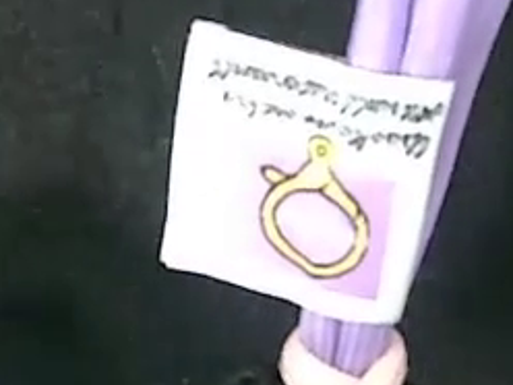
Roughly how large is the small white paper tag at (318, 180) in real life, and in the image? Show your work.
Physical size ≈ 3.0 cm
Edge pixels: (172, 145), (425, 207)
Size in pixels = √((425 - 172)² + (207 - 145)²) = 260 px
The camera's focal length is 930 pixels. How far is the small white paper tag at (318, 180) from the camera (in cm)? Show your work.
Distance from the camera = focal length × physical size / size in pixels = 930 × 3.0 / 260 = 10.7 cm
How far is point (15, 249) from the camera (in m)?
0.174
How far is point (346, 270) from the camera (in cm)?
11.0
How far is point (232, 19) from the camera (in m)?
0.161
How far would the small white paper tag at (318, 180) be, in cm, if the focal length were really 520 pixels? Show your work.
Distance from the camera = focal length × physical size / size in pixels = 520 × 3.0 / 260 = 6.0 cm
